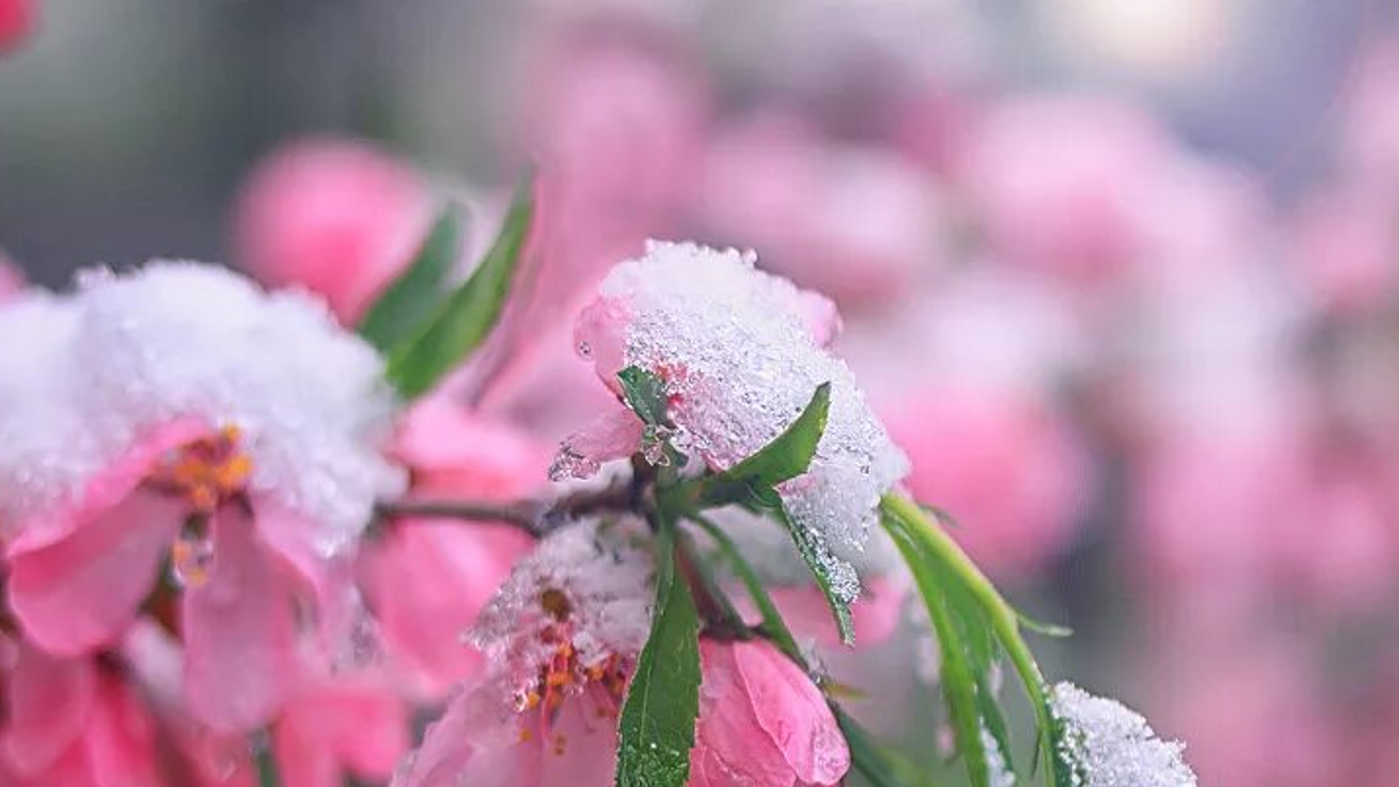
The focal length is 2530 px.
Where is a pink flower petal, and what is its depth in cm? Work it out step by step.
Position in the image: (237, 633)
Edges: (235, 731), (241, 513)
Span in the image = sqrt((241 - 235)^2 + (731 - 513)^2) = 218 px
Physical span ≈ 1.6 cm
Depth = focal length * physical span / span in the image = 2530 * 1.6 / 218 = 18.6 cm
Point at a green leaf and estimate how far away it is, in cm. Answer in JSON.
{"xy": [656, 727], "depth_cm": 15.7}
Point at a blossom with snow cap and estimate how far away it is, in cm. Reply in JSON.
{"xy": [541, 707], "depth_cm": 17.3}
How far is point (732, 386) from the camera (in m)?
0.163
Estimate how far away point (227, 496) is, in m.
0.183
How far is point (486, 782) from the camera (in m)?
0.175
